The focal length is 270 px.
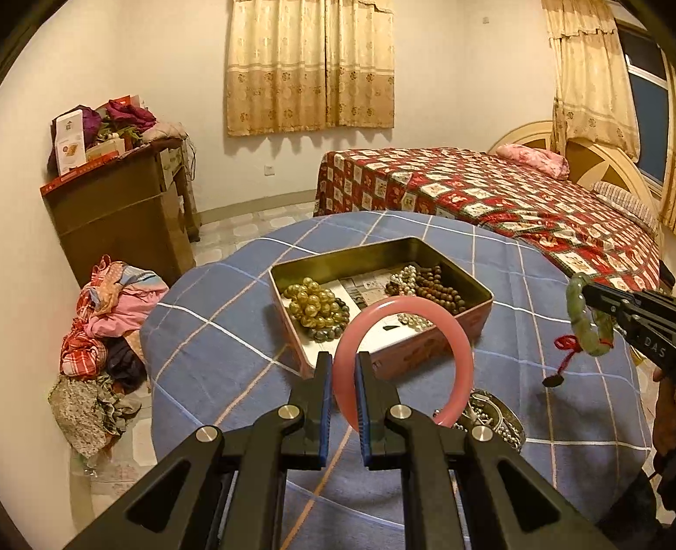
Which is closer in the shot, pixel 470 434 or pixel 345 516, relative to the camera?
pixel 470 434

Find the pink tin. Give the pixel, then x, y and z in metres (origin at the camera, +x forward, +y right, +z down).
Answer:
(430,352), at (0.224, 0.083, 0.069)

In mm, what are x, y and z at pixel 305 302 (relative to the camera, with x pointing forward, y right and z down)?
(249, -30, 26)

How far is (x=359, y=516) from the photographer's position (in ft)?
0.384

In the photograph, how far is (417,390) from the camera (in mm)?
209

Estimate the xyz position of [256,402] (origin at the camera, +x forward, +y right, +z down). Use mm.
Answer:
(192, -67, 102)

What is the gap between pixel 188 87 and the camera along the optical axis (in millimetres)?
1451

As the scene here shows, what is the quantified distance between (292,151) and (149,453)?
2.305 metres

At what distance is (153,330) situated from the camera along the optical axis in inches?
10.81

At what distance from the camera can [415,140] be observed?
8.262 feet

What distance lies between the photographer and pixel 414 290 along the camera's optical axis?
29.9cm

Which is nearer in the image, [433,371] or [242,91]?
[433,371]

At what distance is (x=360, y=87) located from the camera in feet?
6.391

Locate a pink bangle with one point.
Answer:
(451, 334)

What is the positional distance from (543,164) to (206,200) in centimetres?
274.7

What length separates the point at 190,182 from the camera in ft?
5.815

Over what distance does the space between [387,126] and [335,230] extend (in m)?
2.319

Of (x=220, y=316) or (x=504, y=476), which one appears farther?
(x=220, y=316)

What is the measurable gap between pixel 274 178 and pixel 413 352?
7.522 ft

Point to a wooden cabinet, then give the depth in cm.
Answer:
[121,217], 82.8 cm

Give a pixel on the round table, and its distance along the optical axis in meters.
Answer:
(234,339), 0.250 meters
